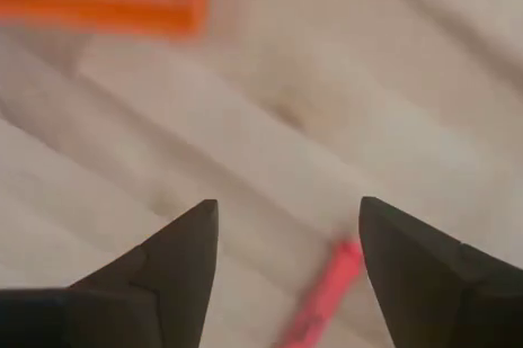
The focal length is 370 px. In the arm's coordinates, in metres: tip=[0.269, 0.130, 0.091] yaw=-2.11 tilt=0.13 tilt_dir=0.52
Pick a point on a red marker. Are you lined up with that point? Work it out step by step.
Red marker: pixel (321, 297)
Spot straight below the gripper: (298, 131)
Gap right in the image ≈ 0.018 m
Gap up in the image ≈ -0.102 m
Image right, in the arm's axes = (cos(yaw), sin(yaw)) = (cos(-2.11), sin(-2.11)) = (-0.513, -0.858)
Image up, in the arm's axes = (-sin(yaw), cos(yaw)) = (0.858, -0.513)
Move = gap right × image right + gap up × image up = 0.018 × (-0.513, -0.858) + (-0.102) × (0.858, -0.513) = (-0.097, 0.037) m
Target = tip + move = (0.269, 0.130) + (-0.097, 0.037) = (0.172, 0.167) m
Distance to move = √((-0.097)² + 0.037²) = 0.104 m
Lined up (within 0.02 m)? 0.104 ≥ 0.02, so no
